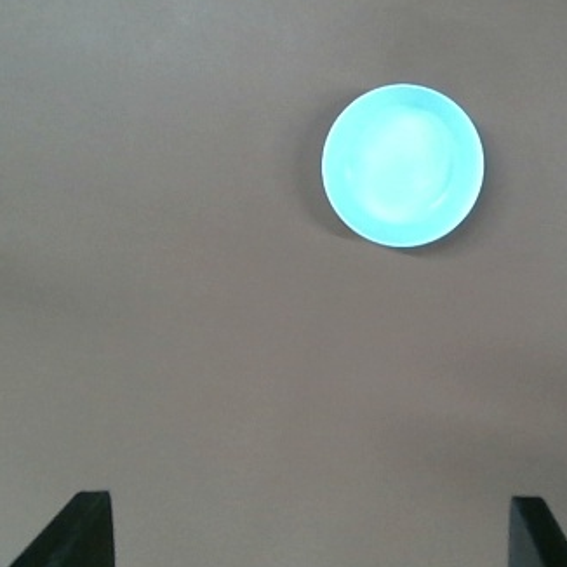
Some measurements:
To face the blue bowl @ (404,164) head-on, the hand should translate 2 in to the right and 4 in up.
The estimated depth of the blue bowl from the camera is 21 in.
